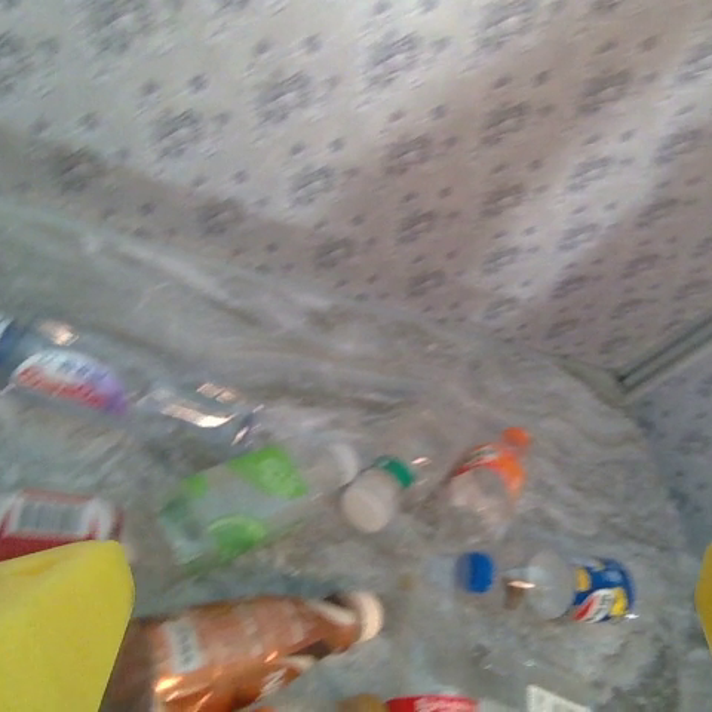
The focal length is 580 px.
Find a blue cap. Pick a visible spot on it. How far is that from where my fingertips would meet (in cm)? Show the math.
Where the fingertips would meet: pixel (412, 575), depth ≈ 9.3 cm
Blue cap: pixel (475, 567), depth ≈ 45.2 cm
Forward = object depth - fingertip depth = 45.2 - 9.3 = 35.9 cm
Right of the fingertips ≈ 5.4 cm
Down from the fingertips ≈ 12.9 cm
Straight-line distance = sqrt(forward^2 + right^2 + down^2) = sqrt(35.9^2 + 5.4^2 + 12.9^2) = 38.5 cm
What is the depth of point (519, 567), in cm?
53.1
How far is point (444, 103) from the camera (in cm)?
47.0
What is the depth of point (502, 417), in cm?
64.8
